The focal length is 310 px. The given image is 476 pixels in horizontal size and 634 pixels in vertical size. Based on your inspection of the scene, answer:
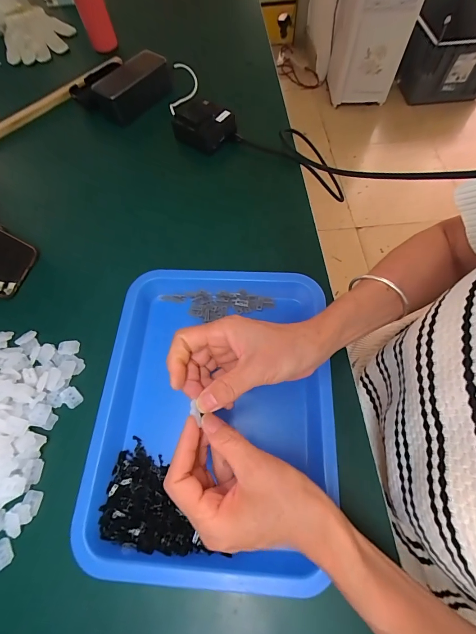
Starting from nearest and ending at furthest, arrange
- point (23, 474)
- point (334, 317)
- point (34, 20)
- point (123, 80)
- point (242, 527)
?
1. point (242, 527)
2. point (334, 317)
3. point (23, 474)
4. point (123, 80)
5. point (34, 20)

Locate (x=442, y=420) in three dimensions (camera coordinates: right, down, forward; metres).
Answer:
(0.149, 0.074, 0.228)

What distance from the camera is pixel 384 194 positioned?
1266mm

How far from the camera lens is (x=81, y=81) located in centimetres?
51.2

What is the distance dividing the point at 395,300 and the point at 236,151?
0.329 metres

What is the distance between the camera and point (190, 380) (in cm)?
26.6

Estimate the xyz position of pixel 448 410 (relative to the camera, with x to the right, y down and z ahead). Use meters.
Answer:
(0.151, 0.066, 0.223)

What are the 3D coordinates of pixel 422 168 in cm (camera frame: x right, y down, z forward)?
(84.2, -68.3, 135.6)

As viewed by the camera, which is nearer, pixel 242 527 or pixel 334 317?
pixel 242 527

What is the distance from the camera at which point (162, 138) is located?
19.34 inches

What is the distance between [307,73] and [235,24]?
39.46 inches

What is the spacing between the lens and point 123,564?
26.3cm

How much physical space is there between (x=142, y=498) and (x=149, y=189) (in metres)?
0.449

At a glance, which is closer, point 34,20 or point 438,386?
point 438,386

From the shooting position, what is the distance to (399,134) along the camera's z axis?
4.499 feet

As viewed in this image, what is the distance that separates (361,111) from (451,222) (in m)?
1.485

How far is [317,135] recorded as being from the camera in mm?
1387

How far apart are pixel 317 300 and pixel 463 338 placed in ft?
0.501

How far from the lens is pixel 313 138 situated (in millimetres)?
1390

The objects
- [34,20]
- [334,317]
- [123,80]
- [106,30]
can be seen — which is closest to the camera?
[334,317]

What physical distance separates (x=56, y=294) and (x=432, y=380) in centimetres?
55.9

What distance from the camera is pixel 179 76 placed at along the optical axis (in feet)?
1.719

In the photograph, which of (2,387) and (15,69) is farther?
(15,69)
